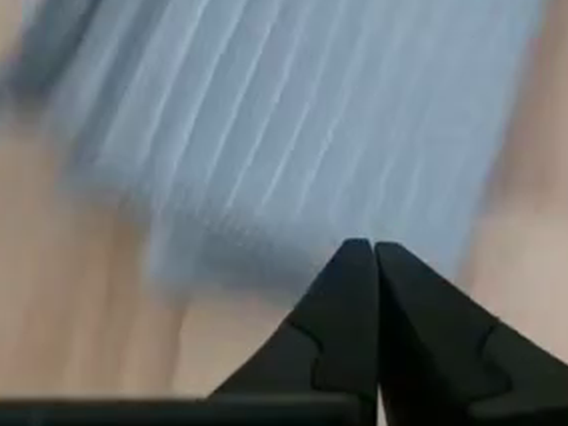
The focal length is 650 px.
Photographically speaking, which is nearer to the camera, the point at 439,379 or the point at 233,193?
the point at 439,379

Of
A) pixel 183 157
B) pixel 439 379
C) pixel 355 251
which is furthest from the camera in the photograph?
pixel 183 157

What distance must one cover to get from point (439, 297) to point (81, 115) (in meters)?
0.099

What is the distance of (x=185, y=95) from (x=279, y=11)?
0.031m

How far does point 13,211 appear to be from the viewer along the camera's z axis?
0.151 metres

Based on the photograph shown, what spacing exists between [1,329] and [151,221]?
0.041m

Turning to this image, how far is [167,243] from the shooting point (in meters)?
0.151

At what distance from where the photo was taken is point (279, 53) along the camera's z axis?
15.3 centimetres

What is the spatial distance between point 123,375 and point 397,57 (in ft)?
0.328

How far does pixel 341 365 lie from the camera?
6.6 cm

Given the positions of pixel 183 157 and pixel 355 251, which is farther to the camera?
pixel 183 157

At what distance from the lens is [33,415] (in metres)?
0.038

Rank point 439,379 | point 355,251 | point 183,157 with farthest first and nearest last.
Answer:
point 183,157 > point 355,251 > point 439,379

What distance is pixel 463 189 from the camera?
0.535 ft

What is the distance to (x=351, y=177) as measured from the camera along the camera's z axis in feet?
0.506

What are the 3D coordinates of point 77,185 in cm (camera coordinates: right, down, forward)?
(-4.7, -0.7, 15.0)

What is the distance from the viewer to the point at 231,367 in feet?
0.505

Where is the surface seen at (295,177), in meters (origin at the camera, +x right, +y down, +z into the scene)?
(0.003, -0.009, 0.152)

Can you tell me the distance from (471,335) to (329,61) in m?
0.097

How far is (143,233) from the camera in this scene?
0.494 ft

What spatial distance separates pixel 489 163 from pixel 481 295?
3.4 cm

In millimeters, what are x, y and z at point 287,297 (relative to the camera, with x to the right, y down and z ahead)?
(1, 19, 153)
